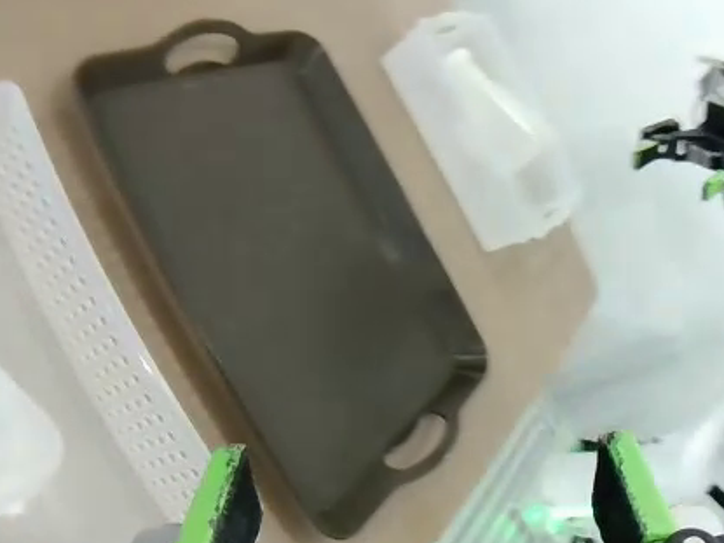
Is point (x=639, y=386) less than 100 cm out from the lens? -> No.
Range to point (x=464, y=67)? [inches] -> 31
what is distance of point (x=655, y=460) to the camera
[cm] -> 86
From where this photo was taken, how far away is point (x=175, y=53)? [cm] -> 48
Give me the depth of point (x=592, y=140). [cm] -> 161
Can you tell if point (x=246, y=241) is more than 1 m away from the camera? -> No.
